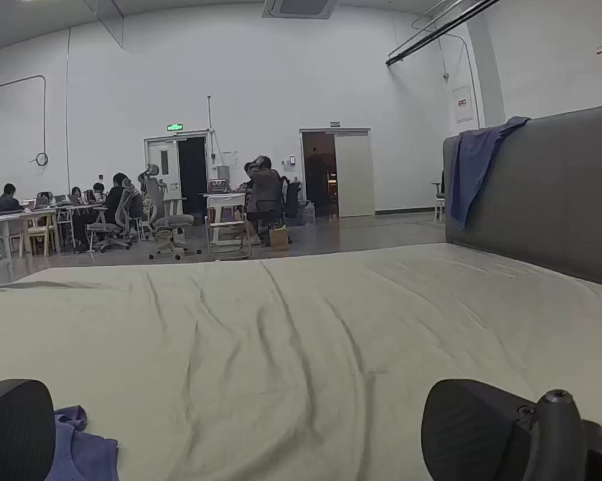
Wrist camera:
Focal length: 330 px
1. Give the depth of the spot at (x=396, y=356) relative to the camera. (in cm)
56.2 cm
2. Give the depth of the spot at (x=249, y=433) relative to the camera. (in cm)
37.0 cm
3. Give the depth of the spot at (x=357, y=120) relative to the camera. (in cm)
733.4 cm
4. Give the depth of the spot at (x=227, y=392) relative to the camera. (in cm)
46.0 cm
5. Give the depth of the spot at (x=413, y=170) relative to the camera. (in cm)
782.0 cm
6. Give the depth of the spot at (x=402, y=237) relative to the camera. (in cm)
510.5 cm
